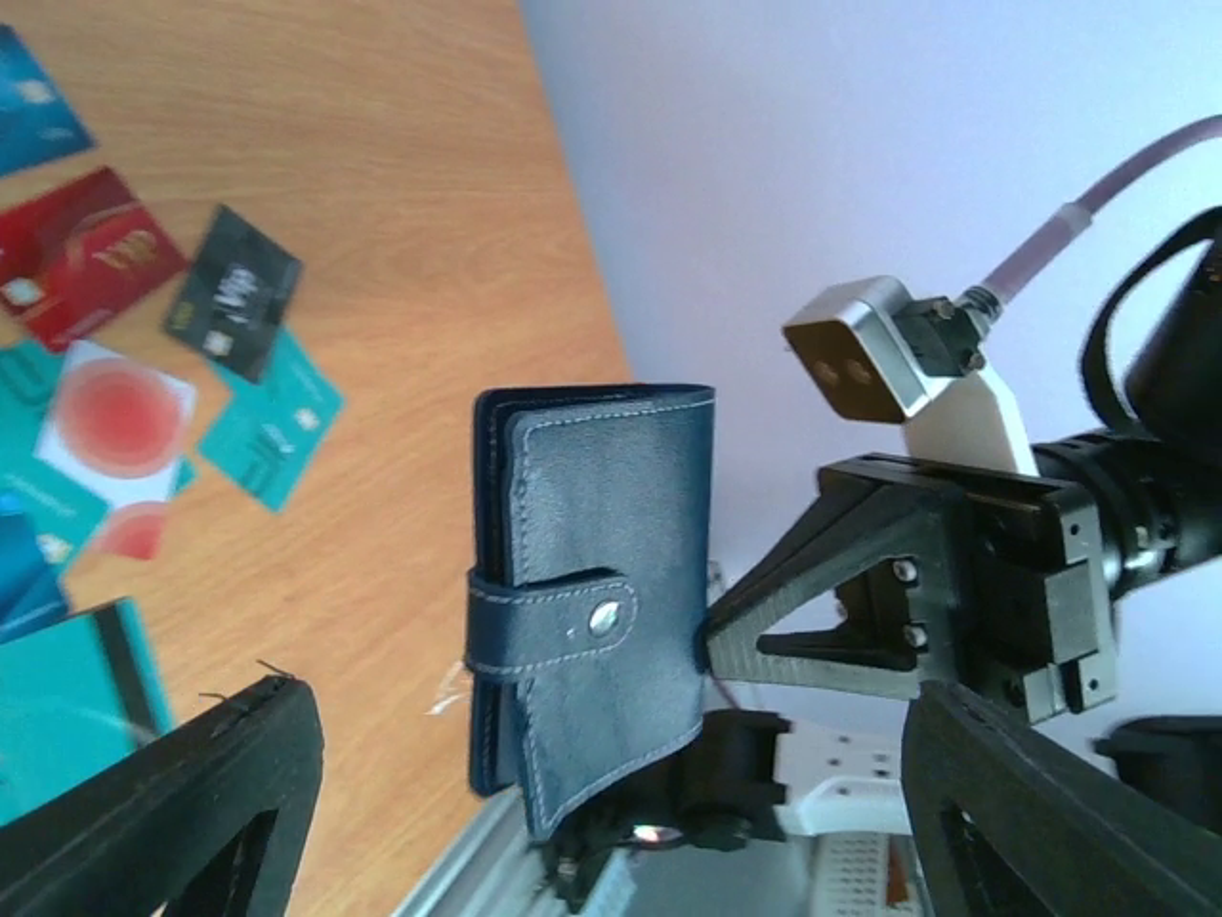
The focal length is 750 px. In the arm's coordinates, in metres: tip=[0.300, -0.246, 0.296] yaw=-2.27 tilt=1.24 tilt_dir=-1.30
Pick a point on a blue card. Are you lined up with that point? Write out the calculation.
Blue card: at (41, 125)
Spot straight below the gripper: left of the image
Error right in the image ≈ -0.020 m (measured in the arm's xy plane; from this camera angle, the point appears right of the landing spot)
Error up in the image ≈ 0.251 m
Image right, in the arm's axes = (cos(yaw), sin(yaw)) = (cos(-2.27), sin(-2.27)) = (-0.644, -0.765)
Image up, in the arm's axes = (-sin(yaw), cos(yaw)) = (0.765, -0.644)
Move = error right · image right + error up · image up = -0.020 · (-0.644, -0.765) + 0.251 · (0.765, -0.644) = (0.205, -0.146) m
New position = tip + move = (0.300, -0.246) + (0.205, -0.146) = (0.505, -0.392) m
Length of the move = √(0.205² + (-0.146)²) = 0.252 m
Lined up (within 0.02 m)? 0.252 ≥ 0.02, so no
